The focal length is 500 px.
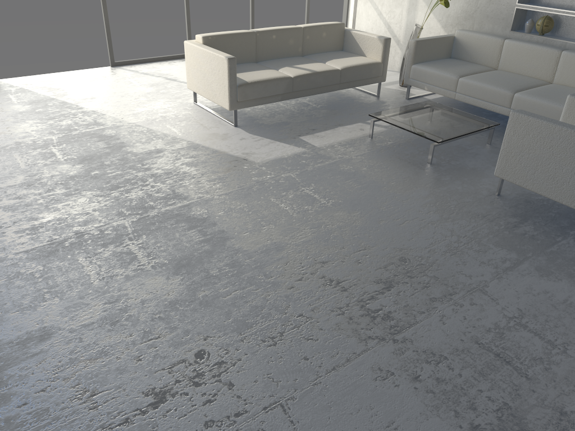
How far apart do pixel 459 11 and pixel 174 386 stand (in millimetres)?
4998

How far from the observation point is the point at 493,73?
4.70 metres

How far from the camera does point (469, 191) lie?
11.1ft

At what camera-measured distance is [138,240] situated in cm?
273

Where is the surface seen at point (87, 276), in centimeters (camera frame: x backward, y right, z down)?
(-245, -98, 30)

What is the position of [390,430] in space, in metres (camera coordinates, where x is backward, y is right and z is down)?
(-1.75, 0.36, 0.75)

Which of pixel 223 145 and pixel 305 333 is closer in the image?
pixel 305 333

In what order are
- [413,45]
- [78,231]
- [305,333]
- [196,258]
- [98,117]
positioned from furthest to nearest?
[413,45] → [98,117] → [78,231] → [196,258] → [305,333]

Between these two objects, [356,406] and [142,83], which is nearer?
[356,406]

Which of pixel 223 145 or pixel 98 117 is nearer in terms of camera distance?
pixel 223 145

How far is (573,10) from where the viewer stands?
4536 mm

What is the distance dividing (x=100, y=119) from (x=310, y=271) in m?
2.79

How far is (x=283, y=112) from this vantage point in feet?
15.4

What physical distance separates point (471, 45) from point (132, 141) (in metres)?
3.48

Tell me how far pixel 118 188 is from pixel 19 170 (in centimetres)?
79

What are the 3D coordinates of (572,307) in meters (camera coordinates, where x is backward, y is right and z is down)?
(-2.35, 1.35, 0.44)

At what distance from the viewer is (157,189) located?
326cm

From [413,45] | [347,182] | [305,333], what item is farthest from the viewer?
[413,45]

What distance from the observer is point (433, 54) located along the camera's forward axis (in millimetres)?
5113

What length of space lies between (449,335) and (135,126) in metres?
3.17

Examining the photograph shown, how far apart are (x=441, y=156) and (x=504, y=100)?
95 cm

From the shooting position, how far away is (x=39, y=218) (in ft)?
9.52

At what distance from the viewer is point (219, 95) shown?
4.28 meters
